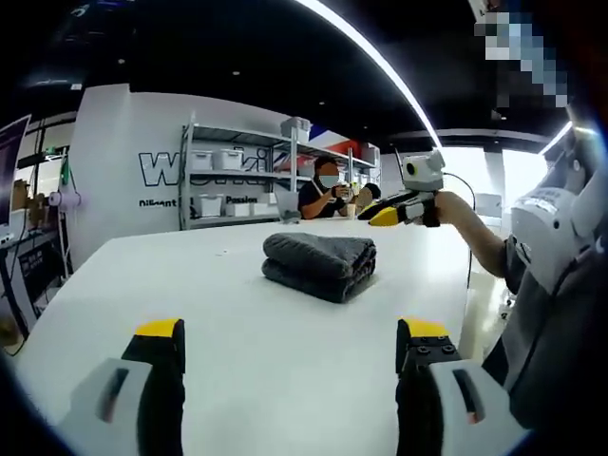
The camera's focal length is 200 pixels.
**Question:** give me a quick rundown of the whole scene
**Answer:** A folded dark grey cloth sits on a big white table, with a pair of black, yellow-tipped gripper fingers in the foreground. Someone on the right is holding out a white device with a black and yellow gripper, and another person is at the far side of the table. Behind them are metal shelves with white bins against a white wall with lettering on it.

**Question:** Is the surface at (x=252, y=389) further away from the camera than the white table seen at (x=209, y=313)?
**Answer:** No.

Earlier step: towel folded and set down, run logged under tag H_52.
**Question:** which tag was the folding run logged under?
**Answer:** It was logged under tag H_52.

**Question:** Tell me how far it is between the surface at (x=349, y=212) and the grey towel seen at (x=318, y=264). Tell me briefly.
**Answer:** The surface at (x=349, y=212) and the grey towel seen at (x=318, y=264) are 143.7 centimeters apart.

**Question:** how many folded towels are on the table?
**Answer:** There is one folded towel on the table.

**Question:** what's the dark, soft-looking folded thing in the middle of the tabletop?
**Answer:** It's a folded dark grey towel.

